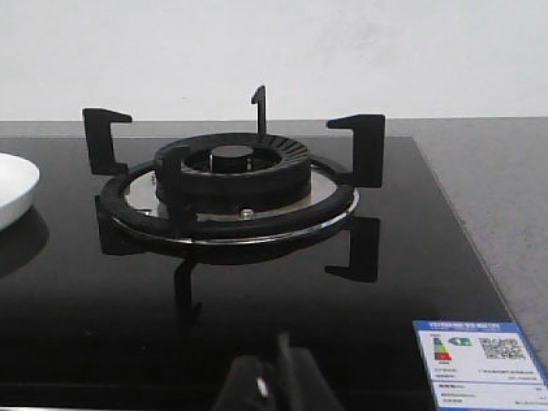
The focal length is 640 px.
In this image, the depth of the surface at (x=329, y=178) is roughly 46.8cm.
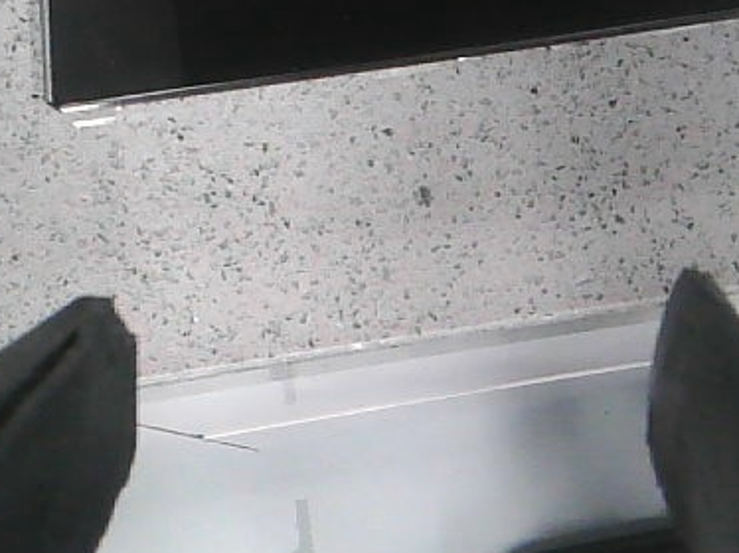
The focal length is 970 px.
In this image, the depth of the surface at (x=60, y=139) is roughly 29.7cm.
